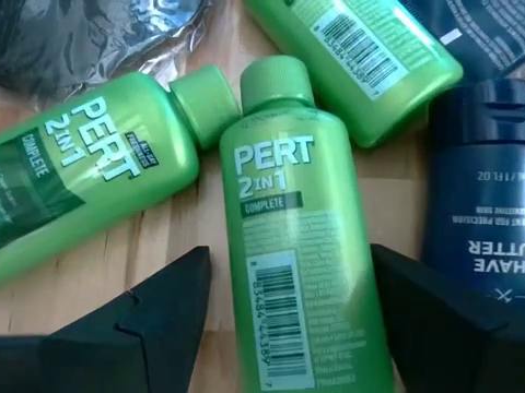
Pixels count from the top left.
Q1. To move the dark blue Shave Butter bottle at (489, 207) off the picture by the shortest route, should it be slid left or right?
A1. right

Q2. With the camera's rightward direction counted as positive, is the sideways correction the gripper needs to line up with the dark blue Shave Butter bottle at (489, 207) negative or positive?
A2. positive

